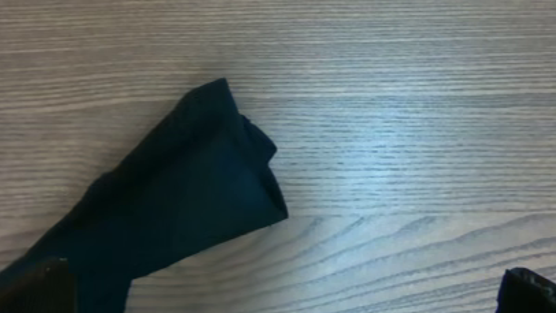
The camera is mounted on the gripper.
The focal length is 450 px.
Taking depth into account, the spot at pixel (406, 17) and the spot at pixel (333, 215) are 16.3cm apart.
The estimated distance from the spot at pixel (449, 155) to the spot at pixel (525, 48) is 10.5cm.
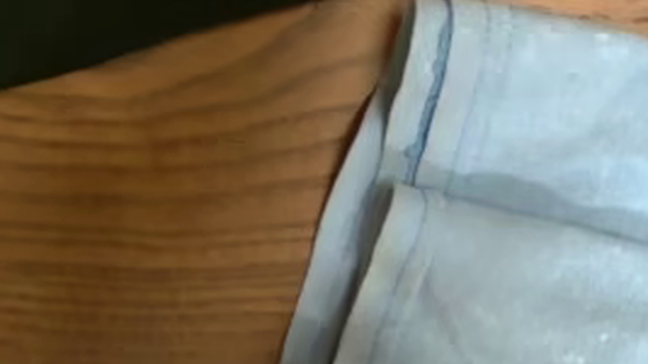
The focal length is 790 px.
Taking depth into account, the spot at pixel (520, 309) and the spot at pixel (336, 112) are 7.4cm apart.
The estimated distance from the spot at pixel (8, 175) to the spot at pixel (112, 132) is 3.3cm.
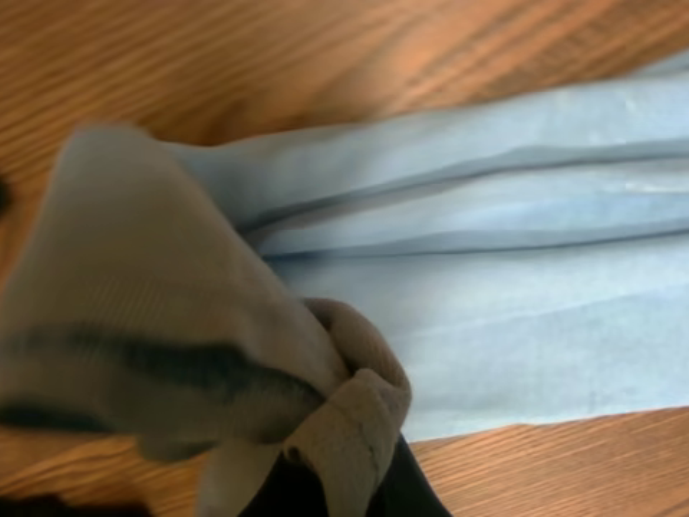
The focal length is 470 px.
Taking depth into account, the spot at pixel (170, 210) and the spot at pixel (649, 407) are 23.7cm apart.
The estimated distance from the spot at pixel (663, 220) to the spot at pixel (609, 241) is 2.5cm.
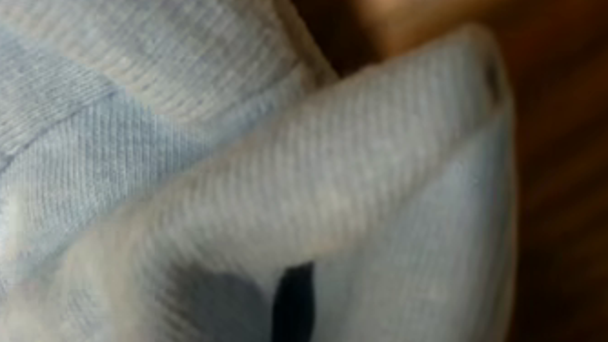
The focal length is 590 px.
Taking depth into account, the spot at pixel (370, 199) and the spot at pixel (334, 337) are 2.1cm apart.
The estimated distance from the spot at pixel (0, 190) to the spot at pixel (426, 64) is 7.5cm.
